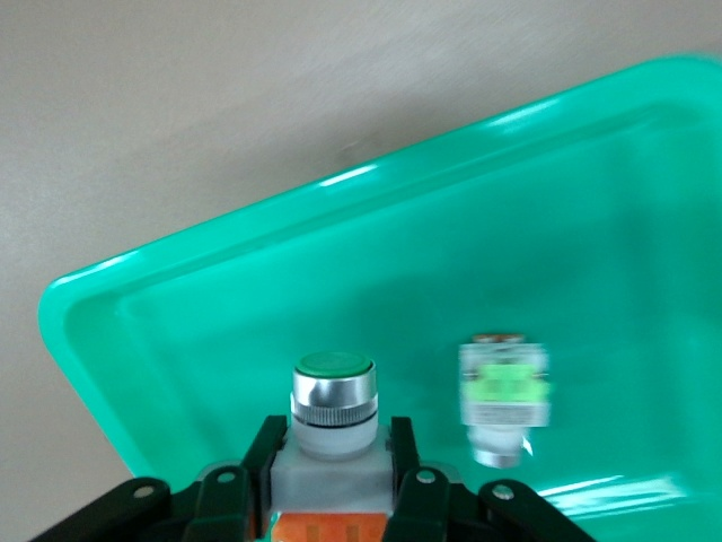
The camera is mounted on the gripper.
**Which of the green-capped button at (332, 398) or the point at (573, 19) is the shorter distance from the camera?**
The green-capped button at (332, 398)

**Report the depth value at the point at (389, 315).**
223 mm

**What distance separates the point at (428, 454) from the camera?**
252 mm

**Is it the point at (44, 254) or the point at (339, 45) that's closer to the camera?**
The point at (339, 45)

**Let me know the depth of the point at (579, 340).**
215 mm

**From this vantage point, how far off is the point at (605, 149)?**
182 mm

